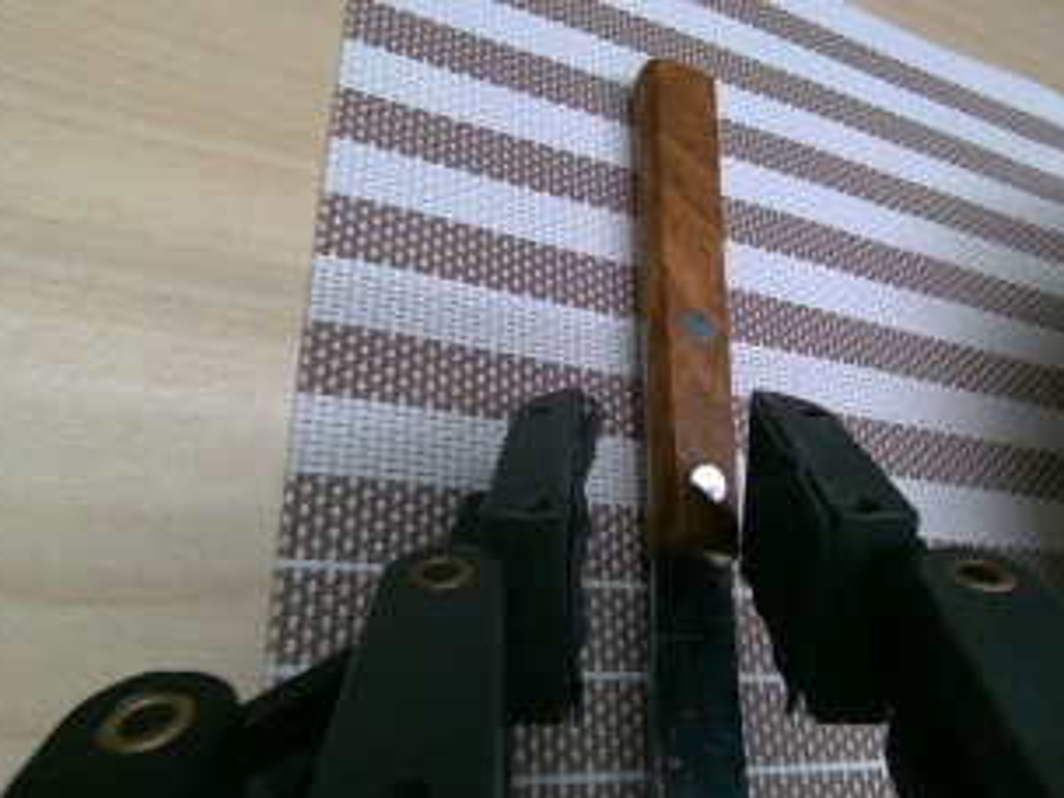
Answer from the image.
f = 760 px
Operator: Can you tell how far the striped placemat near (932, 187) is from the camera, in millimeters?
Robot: It's roughly 187 mm from the lens.
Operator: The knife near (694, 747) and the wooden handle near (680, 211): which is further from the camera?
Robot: I think the wooden handle.
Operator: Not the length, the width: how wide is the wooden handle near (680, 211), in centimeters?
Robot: It's about 1.4 cm across.
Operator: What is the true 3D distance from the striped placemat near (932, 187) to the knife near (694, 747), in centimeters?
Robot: The distance is about 15.6 cm.
